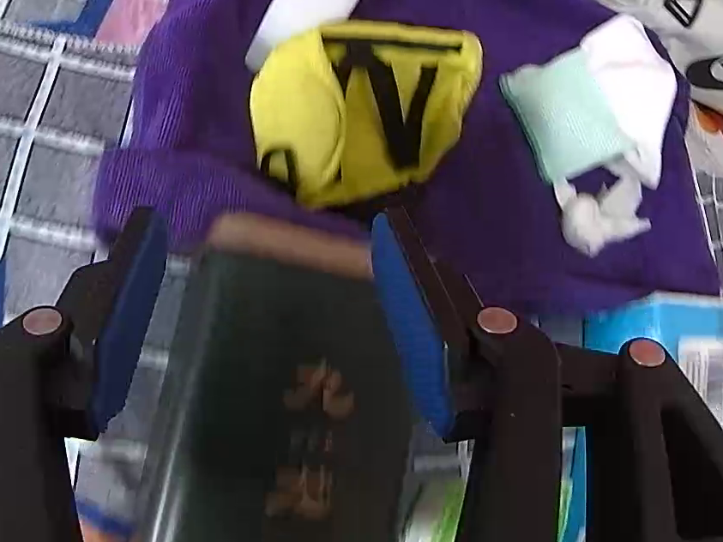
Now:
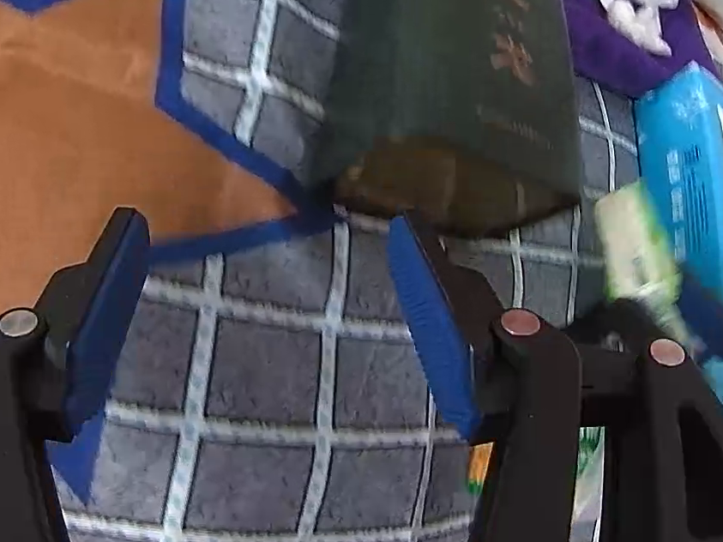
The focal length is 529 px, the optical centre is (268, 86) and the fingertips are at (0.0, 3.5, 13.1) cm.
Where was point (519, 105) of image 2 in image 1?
[297, 541]
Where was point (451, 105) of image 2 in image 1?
out of view
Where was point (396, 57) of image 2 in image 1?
[164, 490]
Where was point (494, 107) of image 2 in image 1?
out of view
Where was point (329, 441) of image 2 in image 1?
out of view
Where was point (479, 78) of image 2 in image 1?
[249, 521]
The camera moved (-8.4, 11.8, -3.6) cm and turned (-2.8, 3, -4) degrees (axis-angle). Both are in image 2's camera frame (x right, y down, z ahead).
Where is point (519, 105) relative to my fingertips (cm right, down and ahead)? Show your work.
Same point in image 1: (297, 541)
Lens distortion: too large to triangulate
Depth by eye ≈ 15.0 cm
Right of the camera ≈ 7.7 cm
Down from the camera ≈ 0.6 cm
Offset = (right, down, depth) - fingertips = (7.7, 0.6, 15.0) - (0.0, 3.5, 13.1) = (7.7, -2.9, 1.9) cm
Would closing now pinch that exact spot? no
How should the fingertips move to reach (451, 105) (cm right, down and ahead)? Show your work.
Same point in image 1: out of view, so can't triangulate
Depth by eye ≈ 14.1 cm
Right of the camera ≈ 5.1 cm
Down from the camera ≈ 0.5 cm
Offset = (right, down, depth) - fingertips = (5.1, 0.5, 14.1) - (0.0, 3.5, 13.1) = (5.1, -3.0, 1.0) cm
Would closing now pinch that exact spot? no
